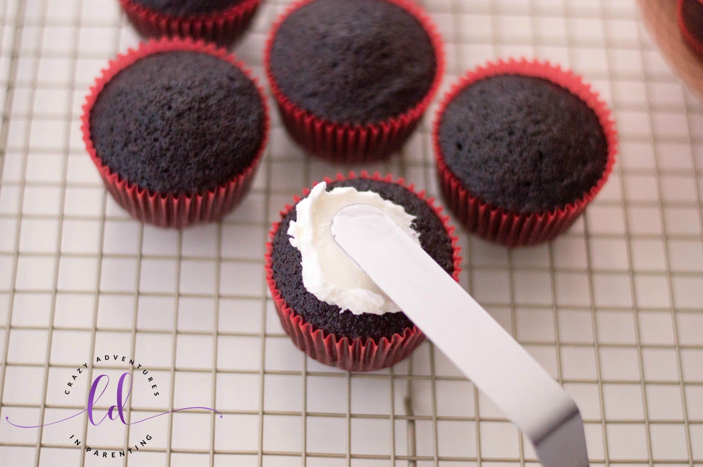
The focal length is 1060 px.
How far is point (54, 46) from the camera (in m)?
0.435
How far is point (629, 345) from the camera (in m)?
0.398
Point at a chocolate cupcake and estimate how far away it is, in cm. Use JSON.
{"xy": [344, 289], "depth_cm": 35.3}
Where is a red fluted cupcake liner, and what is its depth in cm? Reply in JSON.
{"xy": [343, 346], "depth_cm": 36.3}
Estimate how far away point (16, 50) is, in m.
0.429
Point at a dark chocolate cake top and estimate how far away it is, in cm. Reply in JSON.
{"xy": [332, 312], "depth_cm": 35.9}
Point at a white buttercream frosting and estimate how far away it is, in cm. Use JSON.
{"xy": [333, 258], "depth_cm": 35.6}
